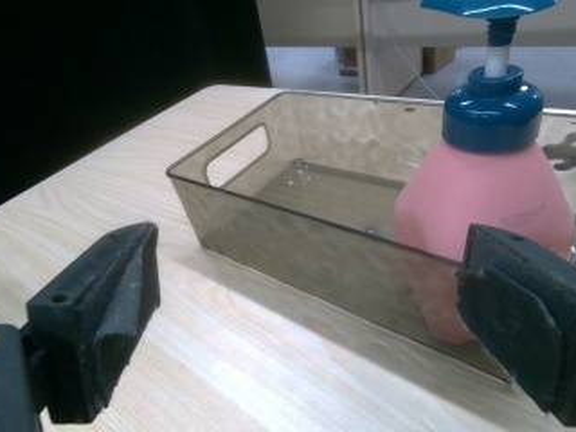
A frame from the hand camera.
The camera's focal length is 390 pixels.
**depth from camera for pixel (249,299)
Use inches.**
Around 11.1 in

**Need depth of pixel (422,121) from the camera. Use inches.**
Around 12.4 in

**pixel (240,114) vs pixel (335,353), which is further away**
Pixel (240,114)

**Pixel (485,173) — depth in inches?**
Around 6.5 in

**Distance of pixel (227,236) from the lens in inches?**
Around 11.6 in

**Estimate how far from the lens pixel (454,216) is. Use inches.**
Around 6.8 in

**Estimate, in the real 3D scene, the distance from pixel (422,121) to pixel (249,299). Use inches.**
Around 7.6 in

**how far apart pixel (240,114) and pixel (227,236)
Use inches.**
Around 12.1 in

